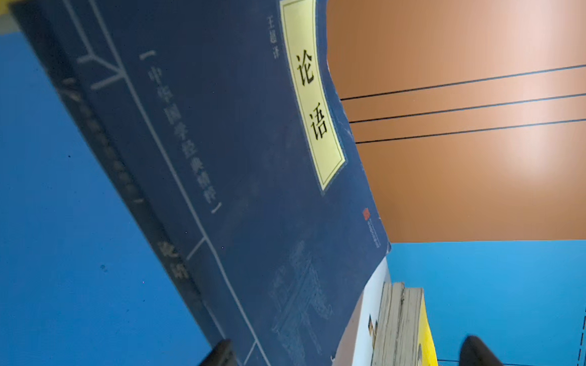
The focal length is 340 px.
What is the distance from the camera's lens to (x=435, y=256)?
2.013ft

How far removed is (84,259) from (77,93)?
35.8 cm

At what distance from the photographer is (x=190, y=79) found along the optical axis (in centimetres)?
10.5

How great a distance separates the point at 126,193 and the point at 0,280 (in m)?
0.313

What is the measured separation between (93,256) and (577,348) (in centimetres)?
83.1

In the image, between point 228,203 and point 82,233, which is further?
point 82,233

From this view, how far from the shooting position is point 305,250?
169mm

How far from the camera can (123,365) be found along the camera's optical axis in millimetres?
424

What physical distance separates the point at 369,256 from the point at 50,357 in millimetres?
315

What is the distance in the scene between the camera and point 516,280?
0.575 m

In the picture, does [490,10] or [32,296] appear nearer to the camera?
[32,296]

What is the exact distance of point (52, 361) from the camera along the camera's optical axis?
1.187 ft

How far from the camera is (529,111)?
1.420 ft

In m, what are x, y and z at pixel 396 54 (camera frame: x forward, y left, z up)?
(0.464, -0.152, 0.176)

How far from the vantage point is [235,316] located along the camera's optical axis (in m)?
0.127

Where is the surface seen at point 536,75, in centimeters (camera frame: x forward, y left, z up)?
(40.8, -33.5, 13.9)

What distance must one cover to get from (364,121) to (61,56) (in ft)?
1.607

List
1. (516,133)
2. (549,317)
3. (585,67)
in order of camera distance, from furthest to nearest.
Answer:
1. (549,317)
2. (516,133)
3. (585,67)

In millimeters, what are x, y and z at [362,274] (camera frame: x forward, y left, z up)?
(221, -47, -56)

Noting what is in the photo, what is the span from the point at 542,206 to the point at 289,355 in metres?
0.529

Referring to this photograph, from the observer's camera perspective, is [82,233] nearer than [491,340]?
Yes

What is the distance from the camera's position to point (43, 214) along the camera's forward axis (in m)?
0.358

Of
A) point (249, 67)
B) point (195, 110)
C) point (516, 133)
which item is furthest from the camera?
point (516, 133)
